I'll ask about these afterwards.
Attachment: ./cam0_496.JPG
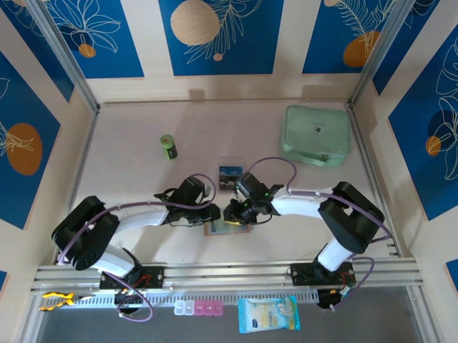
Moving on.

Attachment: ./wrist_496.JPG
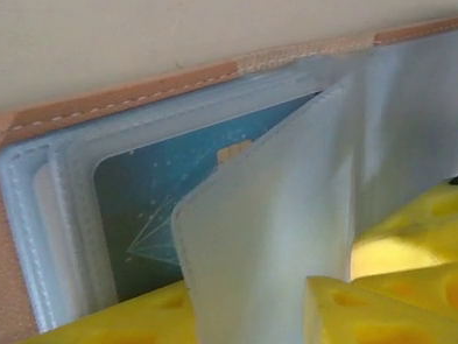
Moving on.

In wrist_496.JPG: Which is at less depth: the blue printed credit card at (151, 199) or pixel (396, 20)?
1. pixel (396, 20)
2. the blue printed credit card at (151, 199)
2
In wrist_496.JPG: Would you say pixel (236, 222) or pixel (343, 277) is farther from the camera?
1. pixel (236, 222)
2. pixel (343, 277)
2
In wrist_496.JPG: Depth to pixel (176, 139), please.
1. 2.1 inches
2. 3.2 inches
2
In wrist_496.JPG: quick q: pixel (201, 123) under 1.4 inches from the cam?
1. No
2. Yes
1
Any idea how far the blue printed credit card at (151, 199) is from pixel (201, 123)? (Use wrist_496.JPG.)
0.6 inches
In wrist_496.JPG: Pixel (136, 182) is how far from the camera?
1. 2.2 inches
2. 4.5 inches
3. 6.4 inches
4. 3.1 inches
4
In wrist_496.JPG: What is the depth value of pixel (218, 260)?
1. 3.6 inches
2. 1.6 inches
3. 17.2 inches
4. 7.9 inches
1
